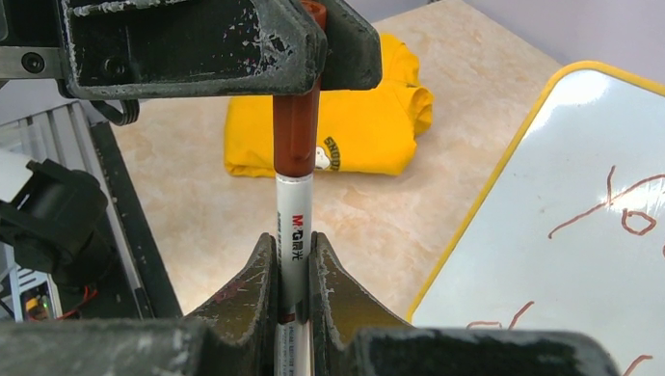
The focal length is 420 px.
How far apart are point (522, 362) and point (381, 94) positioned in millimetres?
531

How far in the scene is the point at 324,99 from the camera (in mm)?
564

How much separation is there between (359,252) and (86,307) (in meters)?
0.306

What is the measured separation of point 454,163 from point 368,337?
570mm

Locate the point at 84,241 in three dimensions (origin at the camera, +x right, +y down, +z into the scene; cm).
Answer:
(-23.5, 5.1, 38.0)

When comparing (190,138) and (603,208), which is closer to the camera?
(603,208)

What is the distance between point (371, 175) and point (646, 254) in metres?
0.312

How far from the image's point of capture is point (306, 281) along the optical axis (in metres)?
0.100

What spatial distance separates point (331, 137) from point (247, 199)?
0.436 ft

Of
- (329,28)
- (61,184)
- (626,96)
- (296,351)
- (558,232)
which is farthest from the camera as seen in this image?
(61,184)

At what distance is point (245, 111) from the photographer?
567mm

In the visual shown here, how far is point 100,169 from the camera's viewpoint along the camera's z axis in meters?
0.553

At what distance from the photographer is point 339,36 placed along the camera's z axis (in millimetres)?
96

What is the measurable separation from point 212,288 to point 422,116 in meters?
0.337

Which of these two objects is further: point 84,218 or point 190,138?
point 190,138

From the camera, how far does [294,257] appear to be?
119 mm

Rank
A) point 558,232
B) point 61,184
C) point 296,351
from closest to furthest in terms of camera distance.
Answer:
point 296,351 → point 558,232 → point 61,184

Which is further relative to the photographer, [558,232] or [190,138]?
[190,138]

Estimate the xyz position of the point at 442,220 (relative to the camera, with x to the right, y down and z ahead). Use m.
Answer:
(0.135, 0.040, 0.521)

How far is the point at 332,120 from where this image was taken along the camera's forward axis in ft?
1.787

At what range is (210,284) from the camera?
45.8 centimetres

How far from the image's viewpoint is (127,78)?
119 mm

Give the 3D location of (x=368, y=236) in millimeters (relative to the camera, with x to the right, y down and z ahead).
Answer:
(43, 58, 503)
